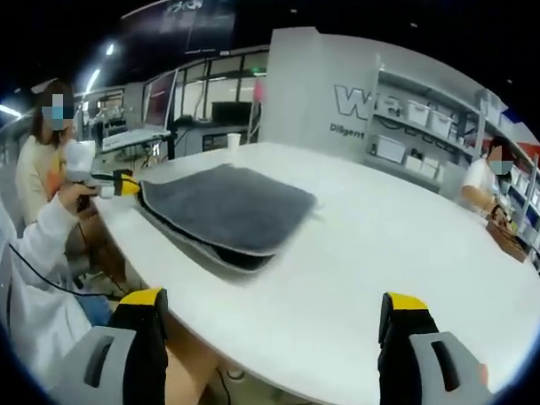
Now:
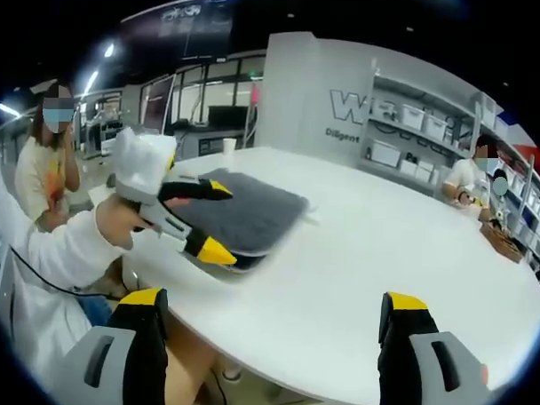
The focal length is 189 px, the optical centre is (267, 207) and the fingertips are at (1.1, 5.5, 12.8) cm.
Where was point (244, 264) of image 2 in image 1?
[251, 264]
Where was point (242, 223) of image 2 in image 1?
[247, 221]
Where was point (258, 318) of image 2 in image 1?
[264, 321]
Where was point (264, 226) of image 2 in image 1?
[270, 224]
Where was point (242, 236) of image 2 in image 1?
[247, 235]
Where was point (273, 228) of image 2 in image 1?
[279, 226]
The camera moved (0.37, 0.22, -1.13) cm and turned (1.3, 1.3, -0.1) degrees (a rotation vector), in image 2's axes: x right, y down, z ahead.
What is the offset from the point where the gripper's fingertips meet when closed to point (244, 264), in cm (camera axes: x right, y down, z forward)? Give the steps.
In image 1: (251, 264)
Lens distortion: small
Without the rotation = (251, 264) rotated by (-1.3, -1.3, 0.1) degrees = (246, 269)
Parallax in y = 269 - 264 = 5 px, too small to triangulate
Depth ≈ 27.0 cm
Right of the camera ≈ -3.3 cm
Down from the camera ≈ 8.4 cm
From the fingertips = (right, down, depth) - fingertips = (-3.3, 8.4, 27.0) - (1.1, 5.5, 12.8) = (-4.4, 2.9, 14.2) cm
Between the fingers? no
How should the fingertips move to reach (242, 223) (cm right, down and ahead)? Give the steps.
In image 1: (247, 221)
Lens distortion: small
Without the rotation = (247, 221) rotated by (-1.3, -1.3, 0.1) degrees = (243, 225)
Parallax in y = 225 - 223 = 2 px, too small to triangulate
Depth ≈ 37.1 cm
Right of the camera = (x - centre x) * depth / focal length = (242 - 267) * 37.1 / 189 = -4.9 cm
Down from the camera = (y - centre y) * depth / focal length = (223 - 207) * 37.1 / 189 = 3.1 cm
From the fingertips = (right, down, depth) - fingertips = (-4.9, 3.1, 37.1) - (1.1, 5.5, 12.8) = (-6.0, -2.4, 24.3) cm
Between the fingers? no
